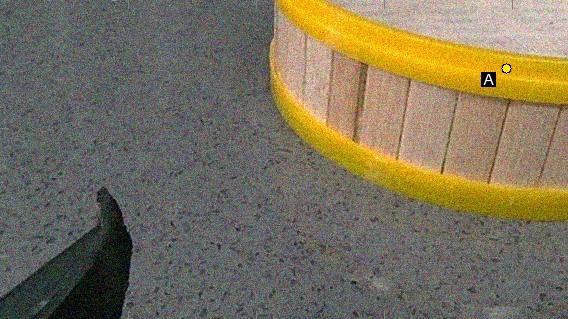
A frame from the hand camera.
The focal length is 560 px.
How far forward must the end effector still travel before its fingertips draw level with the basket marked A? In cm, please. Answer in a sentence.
That'd be 9.1cm.
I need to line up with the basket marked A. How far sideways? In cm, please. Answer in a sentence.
My estimate is 5.7cm to the right.
